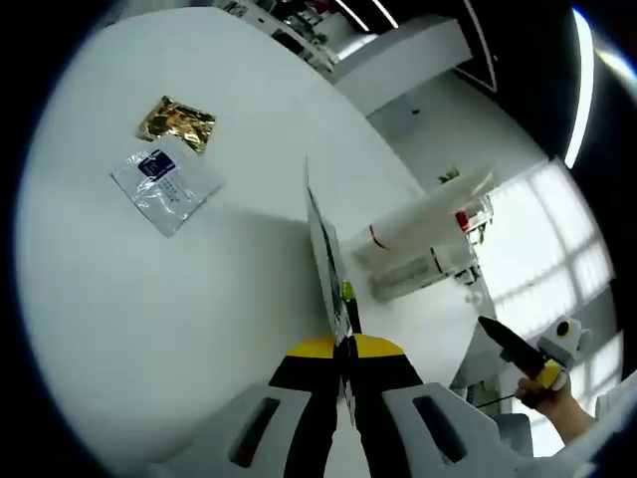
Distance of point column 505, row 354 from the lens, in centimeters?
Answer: approximately 19.8 cm
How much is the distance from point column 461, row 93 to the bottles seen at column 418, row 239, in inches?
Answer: approximately 140.2 in
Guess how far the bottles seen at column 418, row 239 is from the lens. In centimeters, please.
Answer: approximately 22.6 cm
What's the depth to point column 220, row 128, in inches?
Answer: approximately 6.0 in
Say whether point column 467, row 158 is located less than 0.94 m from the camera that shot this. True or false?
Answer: false
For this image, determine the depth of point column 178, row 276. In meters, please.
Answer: approximately 0.087 m
